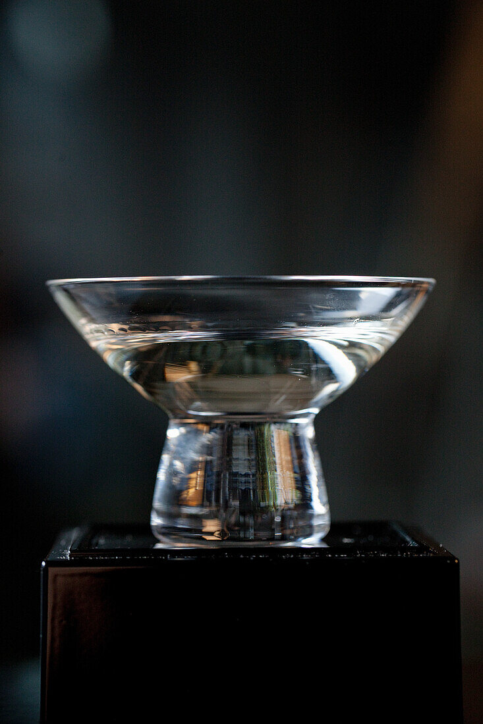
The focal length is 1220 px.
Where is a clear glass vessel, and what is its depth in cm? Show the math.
Position in the image: (242, 386)
Endpoints: (189, 543), (276, 276)
Size in the image = √((276 − 189)² + (543 − 276)²) = 281 px
Real size ≈ 6.5 cm
Distance = focal length × real size ÷ size in the image = 1220 × 6.5 ÷ 281 = 28.2 cm
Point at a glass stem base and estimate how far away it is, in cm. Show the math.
Position in the image: (239, 484)
Endpoints: (157, 484), (323, 484)
Size in the image = 323 − 157 = 166 px
Real size ≈ 3.9 cm
Distance = focal length × real size ÷ size in the image = 1220 × 3.9 ÷ 166 = 28.7 cm
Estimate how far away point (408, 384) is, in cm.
37.4
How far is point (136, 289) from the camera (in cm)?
26.9
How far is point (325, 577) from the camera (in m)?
0.28
